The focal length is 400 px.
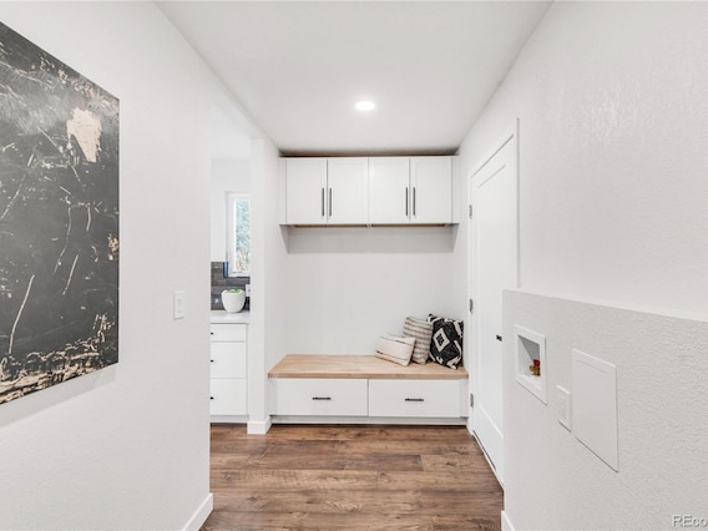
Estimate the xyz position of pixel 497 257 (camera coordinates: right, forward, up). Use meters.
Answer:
(0.91, 2.55, 0.05)

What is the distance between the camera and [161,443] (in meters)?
1.71

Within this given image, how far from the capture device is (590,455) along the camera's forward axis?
1219 millimetres

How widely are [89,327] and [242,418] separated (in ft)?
8.30

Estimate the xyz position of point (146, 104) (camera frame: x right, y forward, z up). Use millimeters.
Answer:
(-827, 1607, 643)

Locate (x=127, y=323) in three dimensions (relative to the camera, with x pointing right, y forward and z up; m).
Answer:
(-0.84, 1.49, -0.21)

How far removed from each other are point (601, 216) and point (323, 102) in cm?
194

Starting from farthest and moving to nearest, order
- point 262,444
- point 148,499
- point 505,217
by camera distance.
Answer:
point 262,444, point 505,217, point 148,499

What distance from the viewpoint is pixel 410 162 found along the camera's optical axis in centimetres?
373

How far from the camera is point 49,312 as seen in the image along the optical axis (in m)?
1.09

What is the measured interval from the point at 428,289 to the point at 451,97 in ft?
6.36

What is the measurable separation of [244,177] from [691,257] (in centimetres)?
401

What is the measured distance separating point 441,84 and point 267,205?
1.67 m

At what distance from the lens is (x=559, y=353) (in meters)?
1.41

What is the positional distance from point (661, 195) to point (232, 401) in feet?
10.8

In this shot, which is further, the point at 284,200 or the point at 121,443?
the point at 284,200

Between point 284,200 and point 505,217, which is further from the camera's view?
point 284,200

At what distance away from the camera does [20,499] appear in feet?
3.47

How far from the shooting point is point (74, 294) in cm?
119

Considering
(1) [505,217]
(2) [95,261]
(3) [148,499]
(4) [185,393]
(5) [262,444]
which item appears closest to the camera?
(2) [95,261]

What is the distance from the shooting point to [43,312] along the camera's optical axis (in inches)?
42.1

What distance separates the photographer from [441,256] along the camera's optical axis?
13.1 feet

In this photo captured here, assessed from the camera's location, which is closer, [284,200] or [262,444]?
[262,444]
